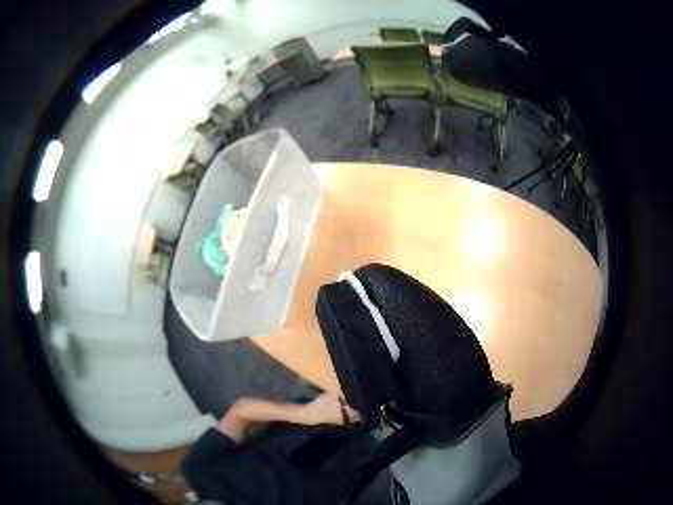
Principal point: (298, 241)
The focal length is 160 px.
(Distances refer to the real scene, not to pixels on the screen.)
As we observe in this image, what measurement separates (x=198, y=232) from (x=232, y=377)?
4.697ft

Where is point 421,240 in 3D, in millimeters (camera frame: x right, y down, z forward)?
(200, -1, 227)

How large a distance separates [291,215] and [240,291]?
0.130 meters

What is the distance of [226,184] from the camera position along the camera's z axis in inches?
13.18

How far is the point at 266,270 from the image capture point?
214 mm

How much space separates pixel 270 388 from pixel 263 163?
1353mm

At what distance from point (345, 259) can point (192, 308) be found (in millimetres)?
289

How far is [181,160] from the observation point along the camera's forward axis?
126.9 centimetres

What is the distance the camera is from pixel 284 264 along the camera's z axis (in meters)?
0.255

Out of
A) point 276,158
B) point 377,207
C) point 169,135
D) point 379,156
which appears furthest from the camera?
point 169,135

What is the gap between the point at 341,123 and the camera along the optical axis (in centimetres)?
120.6

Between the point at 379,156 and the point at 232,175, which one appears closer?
the point at 232,175

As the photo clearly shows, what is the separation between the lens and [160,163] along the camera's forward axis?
1563 millimetres

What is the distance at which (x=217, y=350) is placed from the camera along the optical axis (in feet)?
3.907

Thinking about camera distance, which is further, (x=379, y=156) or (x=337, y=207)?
(x=379, y=156)

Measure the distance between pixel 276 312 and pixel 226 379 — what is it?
4.920 feet

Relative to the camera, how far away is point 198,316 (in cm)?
22.9

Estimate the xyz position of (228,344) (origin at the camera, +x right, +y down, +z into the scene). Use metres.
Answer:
(-0.594, 0.863, 1.155)

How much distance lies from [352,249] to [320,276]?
2.94 inches

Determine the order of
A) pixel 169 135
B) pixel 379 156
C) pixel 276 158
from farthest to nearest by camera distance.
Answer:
1. pixel 169 135
2. pixel 379 156
3. pixel 276 158

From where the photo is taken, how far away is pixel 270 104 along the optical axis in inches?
75.15

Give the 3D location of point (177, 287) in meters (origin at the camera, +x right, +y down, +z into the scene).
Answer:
(-0.257, 0.097, 0.287)

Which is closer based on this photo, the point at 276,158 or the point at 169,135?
the point at 276,158
